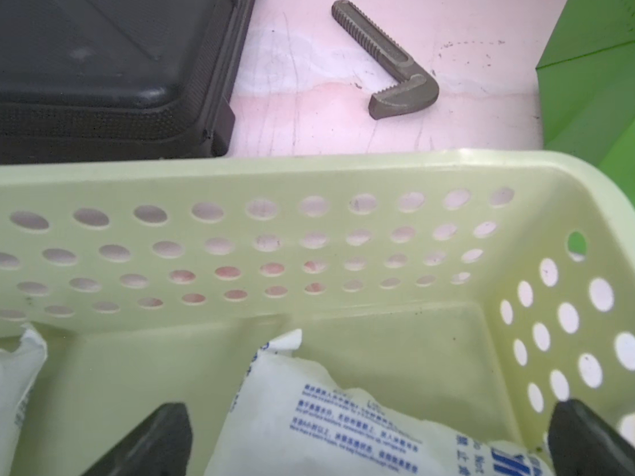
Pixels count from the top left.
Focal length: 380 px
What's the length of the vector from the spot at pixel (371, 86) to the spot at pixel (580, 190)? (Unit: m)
0.172 metres
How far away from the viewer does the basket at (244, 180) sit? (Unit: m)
0.109 metres
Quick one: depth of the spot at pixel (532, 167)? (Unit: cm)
10.8 centimetres
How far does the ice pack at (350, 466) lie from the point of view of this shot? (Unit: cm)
11.1 centimetres
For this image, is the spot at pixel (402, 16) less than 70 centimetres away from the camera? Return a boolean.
True
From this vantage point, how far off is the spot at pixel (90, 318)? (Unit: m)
0.159 metres
